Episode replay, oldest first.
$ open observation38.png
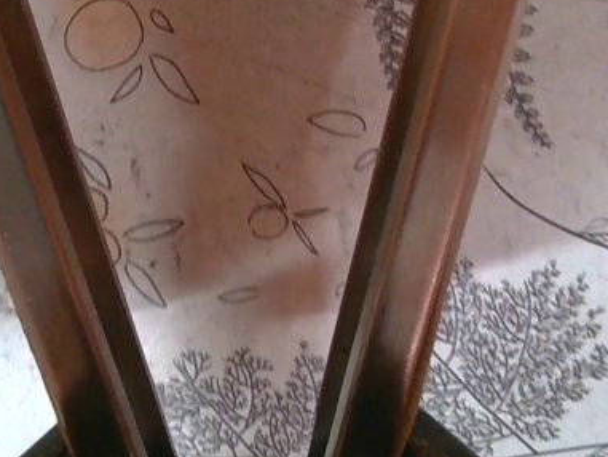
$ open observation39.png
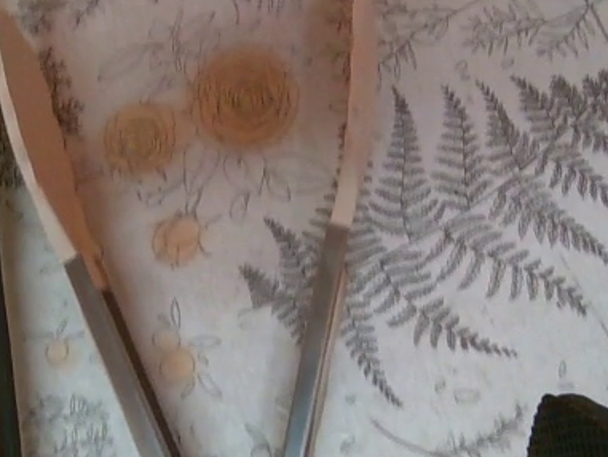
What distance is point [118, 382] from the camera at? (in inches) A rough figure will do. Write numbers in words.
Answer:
Eight inches.
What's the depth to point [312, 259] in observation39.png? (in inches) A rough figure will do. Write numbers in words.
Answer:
Nine inches.
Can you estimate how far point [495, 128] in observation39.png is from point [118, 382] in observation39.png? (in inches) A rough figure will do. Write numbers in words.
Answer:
Six inches.
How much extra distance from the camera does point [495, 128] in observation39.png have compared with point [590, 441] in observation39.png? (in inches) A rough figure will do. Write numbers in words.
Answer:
Six inches.
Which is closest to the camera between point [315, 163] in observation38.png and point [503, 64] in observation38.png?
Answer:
Point [503, 64] in observation38.png.
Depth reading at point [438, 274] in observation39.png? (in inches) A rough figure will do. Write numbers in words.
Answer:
Nine inches.
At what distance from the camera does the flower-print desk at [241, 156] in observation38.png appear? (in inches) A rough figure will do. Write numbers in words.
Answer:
Four inches.
